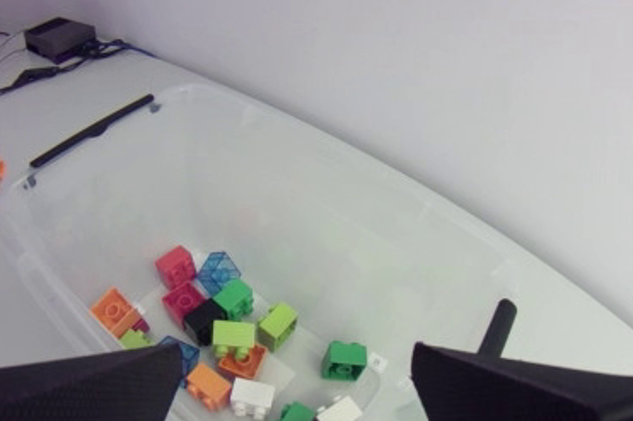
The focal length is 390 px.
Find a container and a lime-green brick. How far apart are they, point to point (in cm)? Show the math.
Container: at (224, 178), depth ~ 31.1 cm
Lime-green brick: at (277, 324), depth ~ 32.1 cm
Difference across the image ~ 12.9 cm
Depth difference = 32.1 - 31.1 = 1.0 cm
Distance = sqrt(difference across the image**2 + depth difference**2) = sqrt(12.9**2 + 1.0**2) = 12.9 cm
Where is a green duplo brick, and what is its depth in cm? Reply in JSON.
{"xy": [296, 416], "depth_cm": 27.2}
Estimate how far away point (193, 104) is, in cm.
28.2
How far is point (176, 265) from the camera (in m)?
0.346
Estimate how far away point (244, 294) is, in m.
0.336
